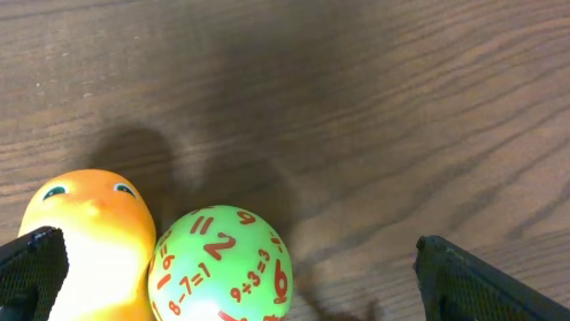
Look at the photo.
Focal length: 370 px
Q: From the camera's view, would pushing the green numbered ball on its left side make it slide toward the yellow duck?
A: No.
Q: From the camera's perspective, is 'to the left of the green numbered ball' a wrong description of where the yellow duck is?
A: No.
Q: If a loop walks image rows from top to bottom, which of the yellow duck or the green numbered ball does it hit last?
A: The green numbered ball.
